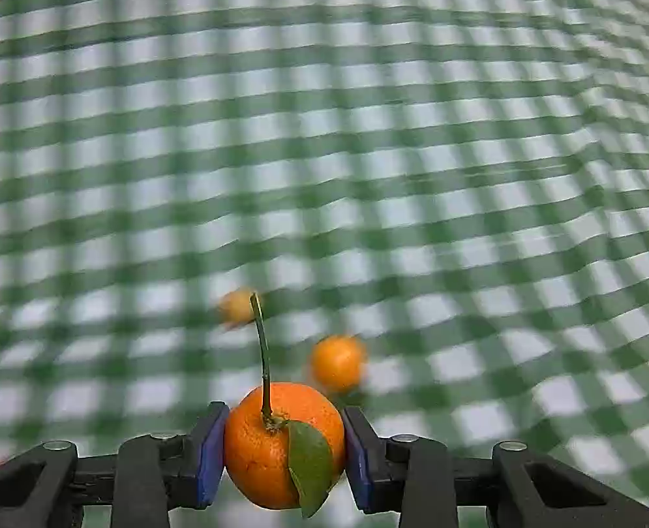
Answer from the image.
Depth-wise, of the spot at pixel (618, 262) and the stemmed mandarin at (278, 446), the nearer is the stemmed mandarin at (278, 446).
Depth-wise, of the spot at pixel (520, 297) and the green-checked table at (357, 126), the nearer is the spot at pixel (520, 297).
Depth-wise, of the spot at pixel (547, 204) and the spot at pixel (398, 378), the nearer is the spot at pixel (398, 378).
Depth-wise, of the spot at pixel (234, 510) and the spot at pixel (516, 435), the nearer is the spot at pixel (234, 510).
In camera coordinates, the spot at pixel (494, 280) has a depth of 419 mm.
